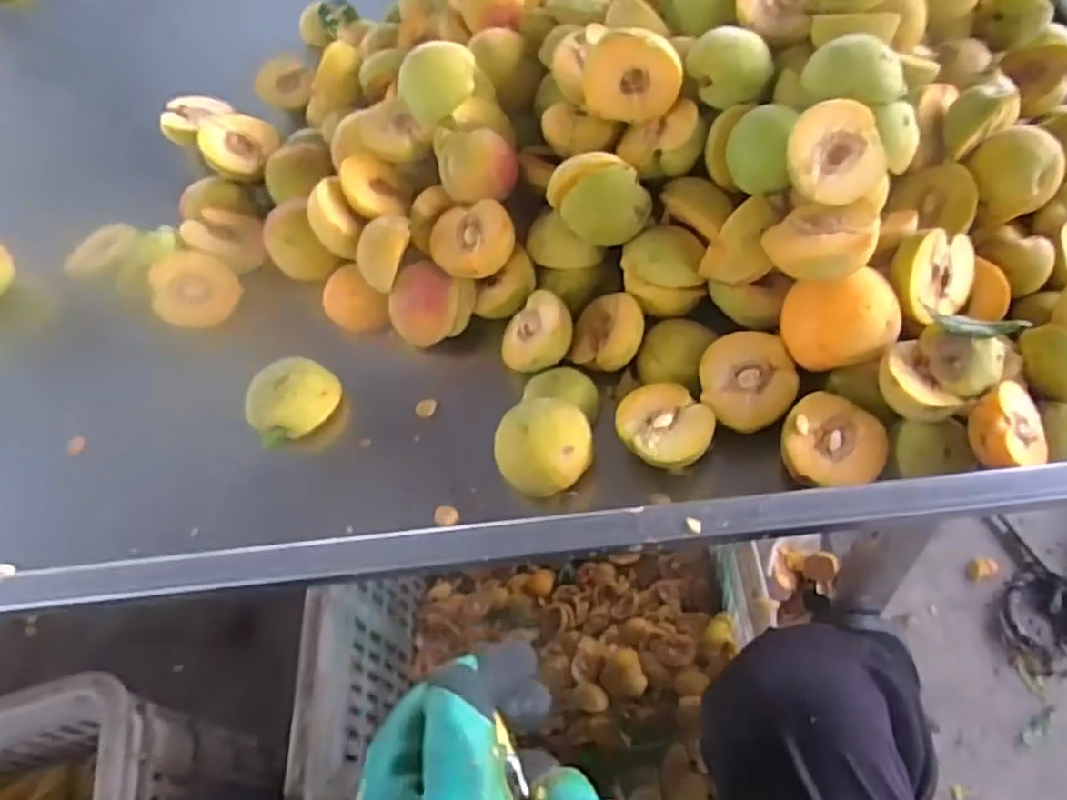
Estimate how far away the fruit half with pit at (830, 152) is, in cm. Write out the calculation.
Opposite edges: (838, 98), (838, 205)
Real span ≈ 6.6 cm
Apparent span = 205 - 98 = 107 px
Focal length ≈ 730 px
Distance = focal length × real span / apparent span = 730 × 6.6 / 107 = 45.0 cm
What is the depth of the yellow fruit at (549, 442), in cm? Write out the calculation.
Opposite edges: (542, 398), (542, 497)
Real span ≈ 6.6 cm
Apparent span = 497 - 398 = 99 px
Distance = focal length × real span / apparent span = 730 × 6.6 / 99 = 48.7 cm
